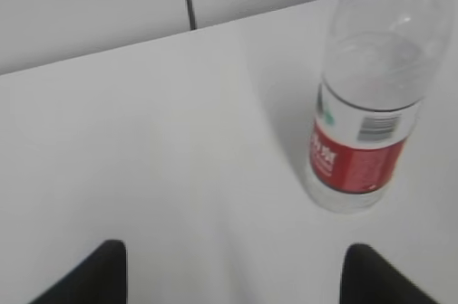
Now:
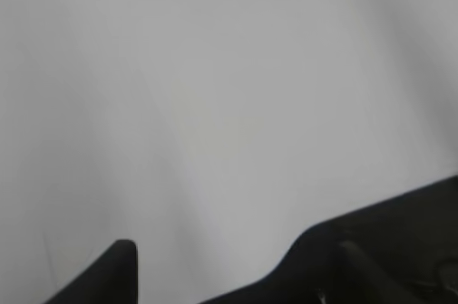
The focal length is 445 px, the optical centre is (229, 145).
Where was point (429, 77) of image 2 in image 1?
out of view
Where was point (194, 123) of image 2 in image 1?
out of view
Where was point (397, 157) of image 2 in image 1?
out of view
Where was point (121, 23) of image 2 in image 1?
out of view
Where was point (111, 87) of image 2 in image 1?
out of view
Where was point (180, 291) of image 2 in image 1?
out of view
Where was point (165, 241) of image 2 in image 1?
out of view
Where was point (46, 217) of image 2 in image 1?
out of view
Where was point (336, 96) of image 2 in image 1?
out of view
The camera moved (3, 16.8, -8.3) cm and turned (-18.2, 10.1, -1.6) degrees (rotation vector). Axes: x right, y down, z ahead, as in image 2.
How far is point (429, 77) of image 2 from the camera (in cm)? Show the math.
Same point in image 1: out of view, so can't triangulate
Depth by eye ~ 38.3 cm
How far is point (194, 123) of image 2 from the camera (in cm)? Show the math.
Same point in image 1: out of view, so can't triangulate
Depth by eye ~ 35.0 cm
